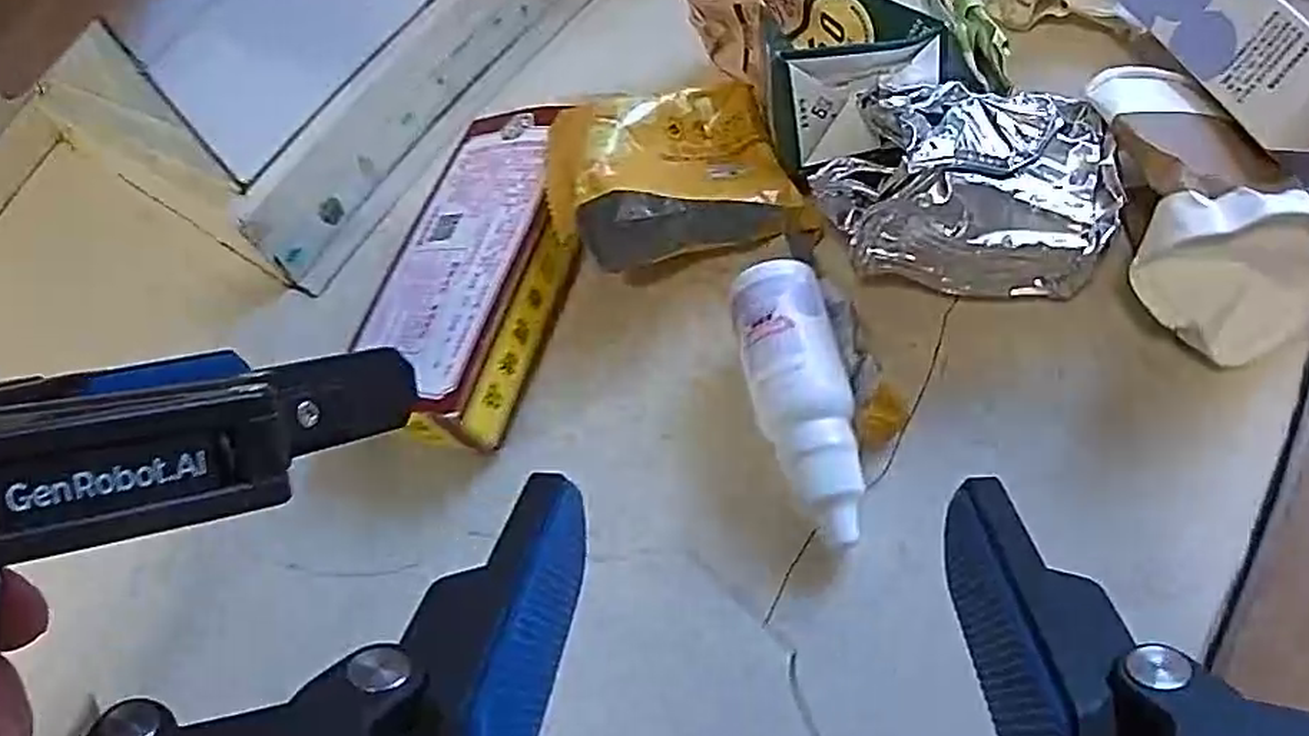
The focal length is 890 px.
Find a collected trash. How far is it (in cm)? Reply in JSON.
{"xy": [978, 198], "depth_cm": 20.4}
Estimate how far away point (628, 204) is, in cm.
23.7
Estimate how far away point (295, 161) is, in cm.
31.7
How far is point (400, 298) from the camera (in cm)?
26.6
